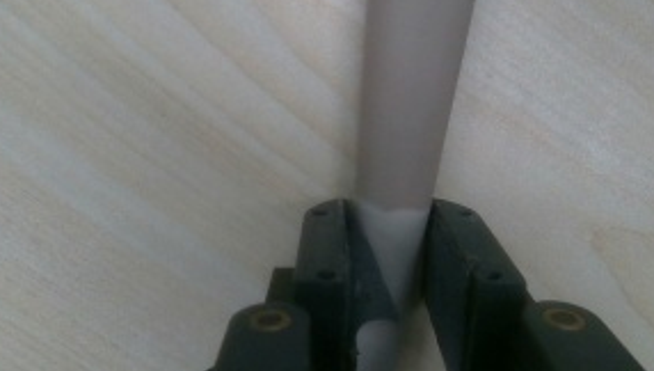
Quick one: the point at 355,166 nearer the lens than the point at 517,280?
no
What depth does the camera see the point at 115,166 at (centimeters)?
about 11.6 cm
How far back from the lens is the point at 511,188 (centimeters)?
about 11.4 cm
